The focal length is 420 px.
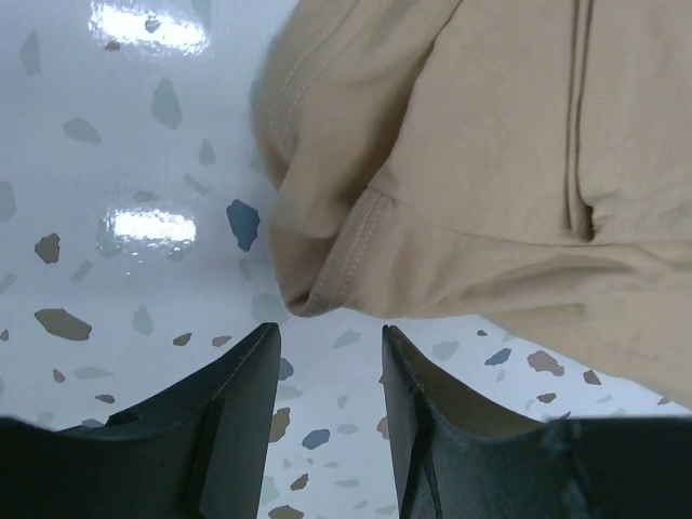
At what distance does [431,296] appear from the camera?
0.185m

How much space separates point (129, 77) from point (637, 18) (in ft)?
0.679

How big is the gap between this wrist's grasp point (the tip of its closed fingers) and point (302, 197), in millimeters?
51

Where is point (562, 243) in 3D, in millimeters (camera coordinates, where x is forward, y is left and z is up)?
(212, -106, 10)

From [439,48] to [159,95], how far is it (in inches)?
4.22

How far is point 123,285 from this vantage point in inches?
6.76

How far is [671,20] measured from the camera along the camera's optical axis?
183mm

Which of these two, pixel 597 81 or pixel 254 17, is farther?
pixel 597 81

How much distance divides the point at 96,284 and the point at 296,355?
9.1 centimetres

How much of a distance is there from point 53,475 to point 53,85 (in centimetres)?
15.0

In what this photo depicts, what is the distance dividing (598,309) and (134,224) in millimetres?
235

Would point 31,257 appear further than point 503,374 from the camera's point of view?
No

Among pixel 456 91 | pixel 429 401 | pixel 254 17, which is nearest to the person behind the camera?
pixel 429 401

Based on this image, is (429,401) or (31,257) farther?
(31,257)

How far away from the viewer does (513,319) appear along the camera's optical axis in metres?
0.221

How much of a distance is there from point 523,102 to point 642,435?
17.8 centimetres

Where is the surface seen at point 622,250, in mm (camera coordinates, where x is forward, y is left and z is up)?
(219, -142, 7)

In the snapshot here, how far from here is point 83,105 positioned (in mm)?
146

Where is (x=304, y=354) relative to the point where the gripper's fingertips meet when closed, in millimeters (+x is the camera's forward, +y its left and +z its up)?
(55, 15, -19)

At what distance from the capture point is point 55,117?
145 mm

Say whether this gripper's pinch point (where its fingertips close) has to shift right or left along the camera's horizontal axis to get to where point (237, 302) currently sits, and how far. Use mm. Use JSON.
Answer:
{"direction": "left", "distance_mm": 43}

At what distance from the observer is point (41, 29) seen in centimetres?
13.6

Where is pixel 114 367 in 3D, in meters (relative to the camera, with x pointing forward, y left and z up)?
(0.183, 0.105, -0.046)

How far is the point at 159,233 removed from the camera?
0.167m

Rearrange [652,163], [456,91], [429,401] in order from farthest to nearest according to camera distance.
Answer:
[652,163]
[456,91]
[429,401]

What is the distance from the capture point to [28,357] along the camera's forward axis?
173mm

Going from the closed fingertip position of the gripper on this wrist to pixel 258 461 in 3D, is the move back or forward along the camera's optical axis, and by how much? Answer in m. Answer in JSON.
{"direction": "back", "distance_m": 0.037}
